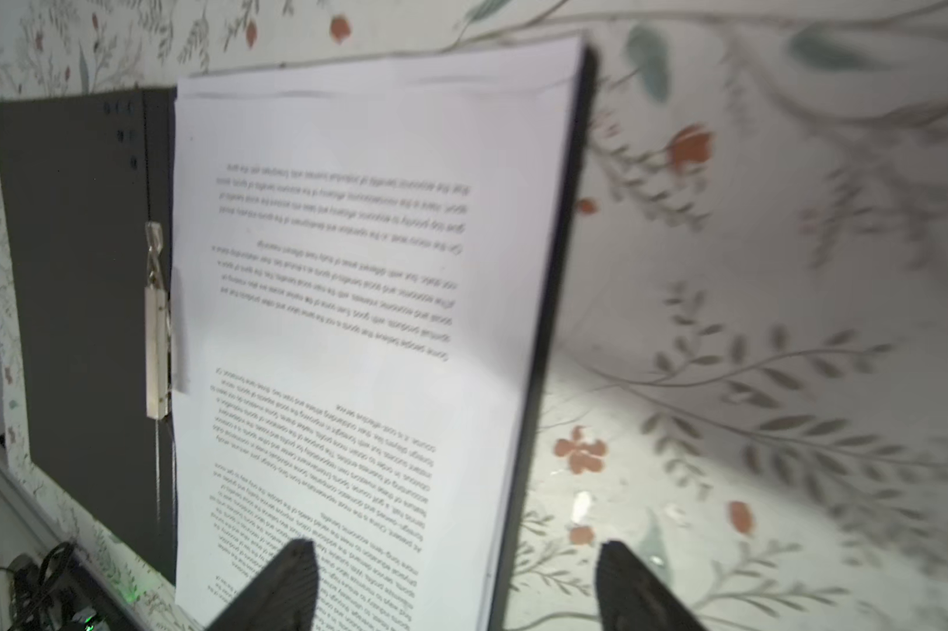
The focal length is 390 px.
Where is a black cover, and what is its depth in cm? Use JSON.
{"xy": [85, 151], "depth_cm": 26.4}
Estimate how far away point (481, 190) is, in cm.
13.7
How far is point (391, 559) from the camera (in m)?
0.18
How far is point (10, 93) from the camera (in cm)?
31.7
